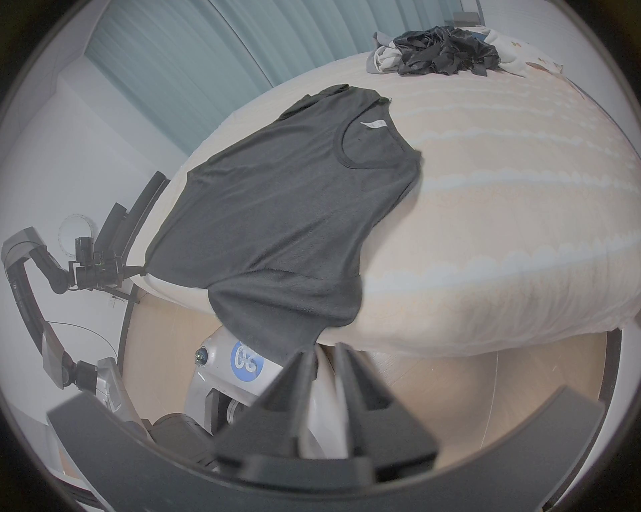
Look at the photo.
In terms of distance to the camera, which is greater: pixel column 191, row 127 or pixel column 341, row 160?
pixel column 191, row 127
How far does pixel column 382, row 166 lie from the point of view of this shot? Roughly is fine. Write numbers in words.
fifteen centimetres
how far is it pixel column 269, row 193 to pixel column 341, row 160
Roughly is fine. Write numbers in words.
ten centimetres
How far into the scene is pixel column 303, row 99, counting from the camera? Roughly is fine. Write numbers in words.
thirty-three centimetres
